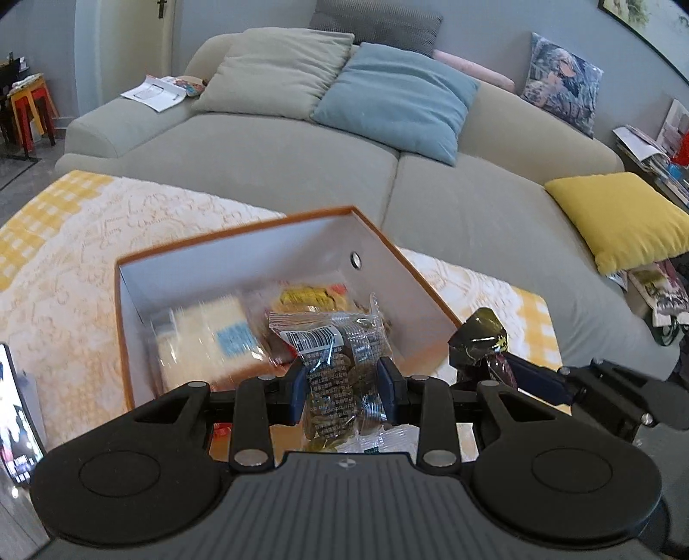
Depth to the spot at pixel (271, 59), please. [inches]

33.1

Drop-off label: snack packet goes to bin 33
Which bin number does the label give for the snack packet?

Bin 33

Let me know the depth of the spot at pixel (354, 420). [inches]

5.4

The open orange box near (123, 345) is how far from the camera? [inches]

8.5

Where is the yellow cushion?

The yellow cushion is on the right end of the sofa.

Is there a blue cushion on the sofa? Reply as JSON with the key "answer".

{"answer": "yes"}

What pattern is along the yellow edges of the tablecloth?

The yellow edges have a checked pattern in yellow and white.

